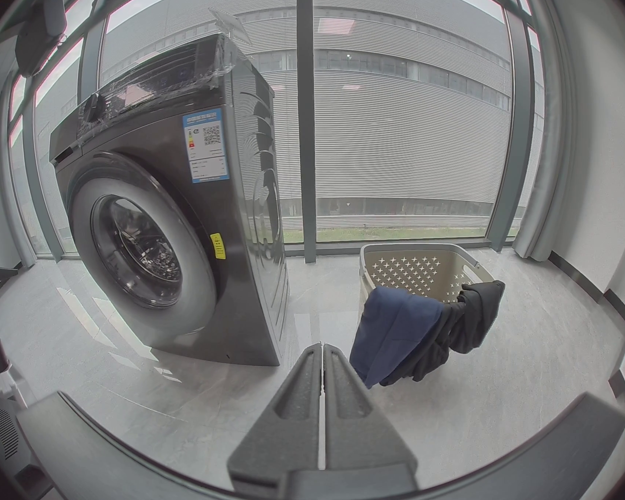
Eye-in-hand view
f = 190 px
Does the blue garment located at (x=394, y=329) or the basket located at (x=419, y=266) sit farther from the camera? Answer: basket
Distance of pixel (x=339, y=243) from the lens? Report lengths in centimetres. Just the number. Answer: 122.3
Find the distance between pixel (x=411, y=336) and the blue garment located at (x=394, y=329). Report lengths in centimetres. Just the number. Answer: 4.1
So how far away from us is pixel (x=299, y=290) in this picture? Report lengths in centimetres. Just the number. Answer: 93.8
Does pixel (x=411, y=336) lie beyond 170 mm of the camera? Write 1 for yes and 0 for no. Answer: 1
